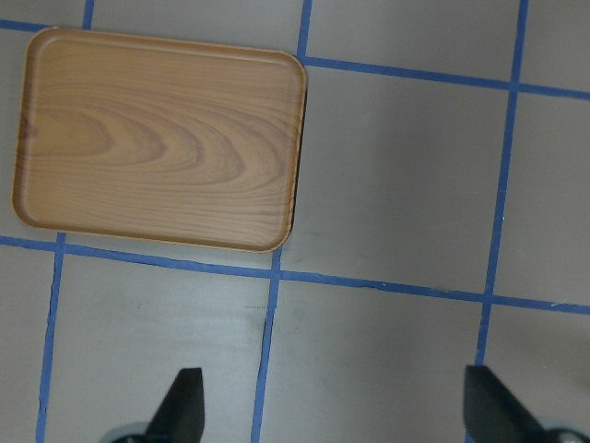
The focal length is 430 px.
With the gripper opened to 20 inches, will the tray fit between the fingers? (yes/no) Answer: Yes.
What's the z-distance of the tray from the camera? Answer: 18.7 inches.
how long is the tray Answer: 12.3 inches.
